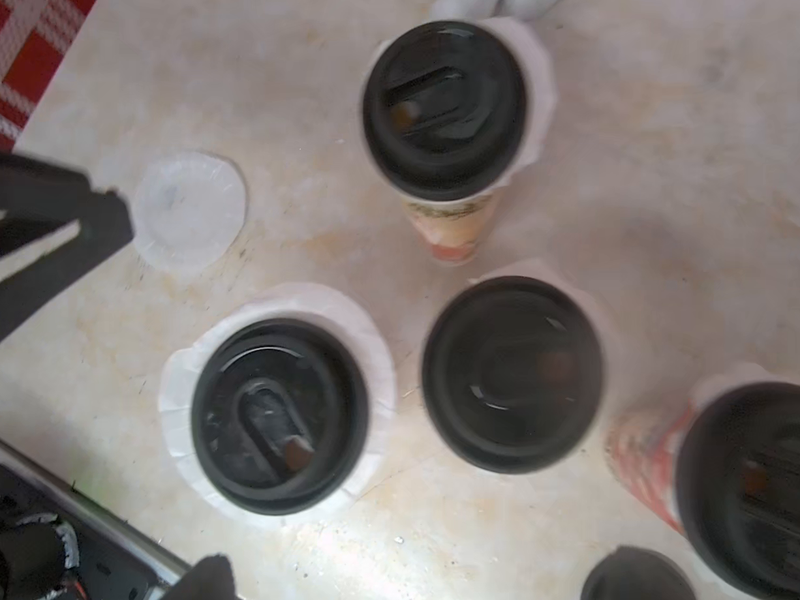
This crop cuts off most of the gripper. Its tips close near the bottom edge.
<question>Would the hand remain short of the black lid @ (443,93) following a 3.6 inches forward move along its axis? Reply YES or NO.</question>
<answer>YES.</answer>
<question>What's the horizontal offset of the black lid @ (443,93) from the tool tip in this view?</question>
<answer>Right: 1.2 centimeters.</answer>
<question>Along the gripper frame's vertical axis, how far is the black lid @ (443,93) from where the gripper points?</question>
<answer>Up: 9.3 centimeters.</answer>
